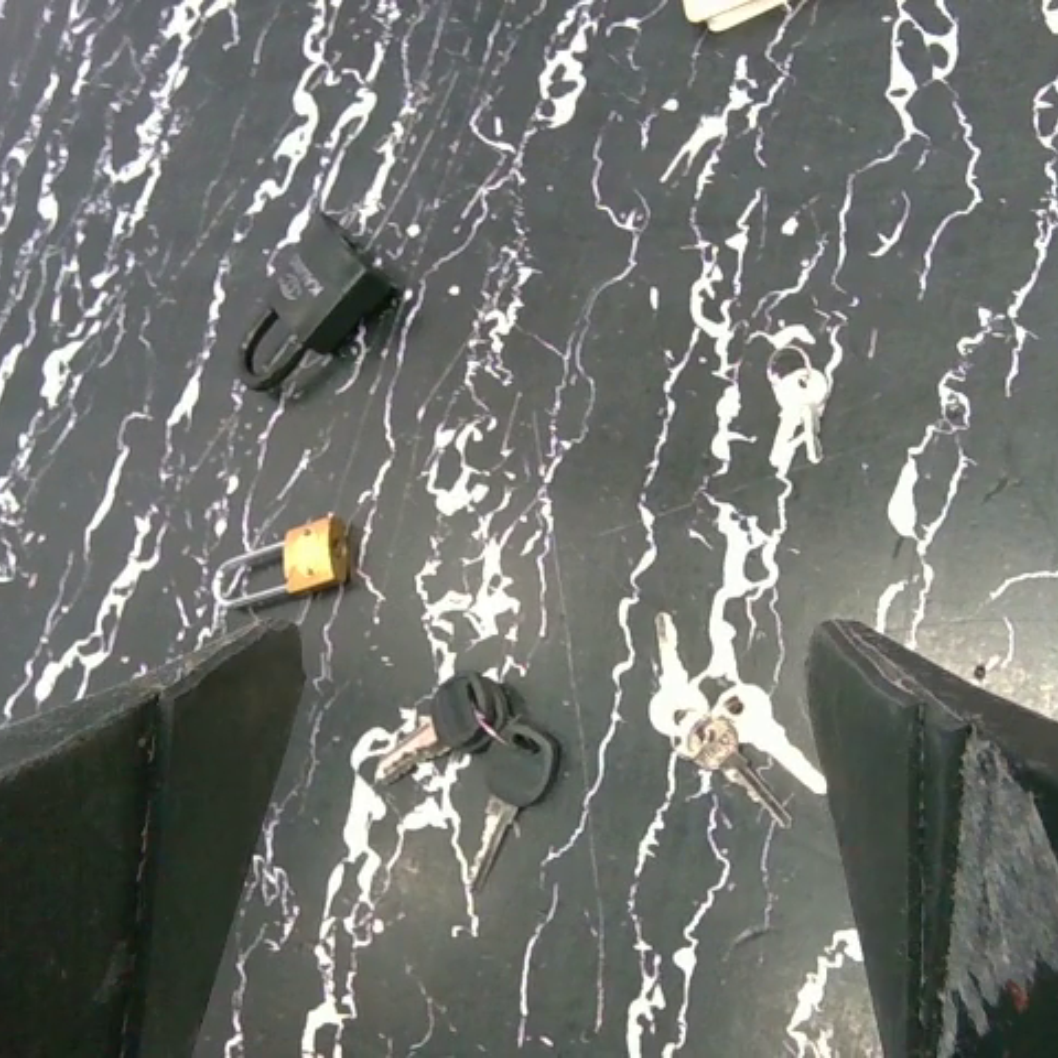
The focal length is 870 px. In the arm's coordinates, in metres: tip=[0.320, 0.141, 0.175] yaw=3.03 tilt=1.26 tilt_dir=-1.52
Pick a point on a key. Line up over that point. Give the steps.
Key: at (521, 761)
Where the gripper would land: (778, 733)
Error right in the picture ≈ -0.096 m
Error up in the picture ≈ -0.005 m
Picture right, in the arm's axes = (cos(yaw), sin(yaw)) = (cos(3.03), sin(3.03)) = (-0.994, 0.111)
Picture up, in the arm's axes = (-sin(yaw), cos(yaw)) = (-0.111, -0.994)
Move = error right * picture right + error up * picture up = -0.096 * (-0.994, 0.111) + (-0.005) * (-0.111, -0.994) = (0.096, -0.006) m
Goal = tip + move = (0.320, 0.141) + (0.096, -0.006) = (0.416, 0.135) m
Length of the move = sqrt(0.096^2 + (-0.006)^2) = 0.096 m
Lined up before moving (within 0.02 m)? 0.096 >= 0.02, so no
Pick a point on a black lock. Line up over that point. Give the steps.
Black lock: at (325, 292)
Where the gripper would land: (778, 733)
Error right in the picture ≈ -0.186 m
Error up in the picture ≈ 0.209 m
Picture right, in the arm's axes = (cos(yaw), sin(yaw)) = (cos(3.03), sin(3.03)) = (-0.994, 0.111)
Picture up, in the arm's axes = (-sin(yaw), cos(yaw)) = (-0.111, -0.994)
Move = error right * picture right + error up * picture up = -0.186 * (-0.994, 0.111) + 0.209 * (-0.111, -0.994) = (0.162, -0.228) m
Goal = tip + move = (0.320, 0.141) + (0.162, -0.228) = (0.482, -0.087) m
Length of the move = sqrt(0.162^2 + (-0.228)^2) = 0.280 m
Lined up before moving (within 0.02 m)? 0.280 >= 0.02, so no
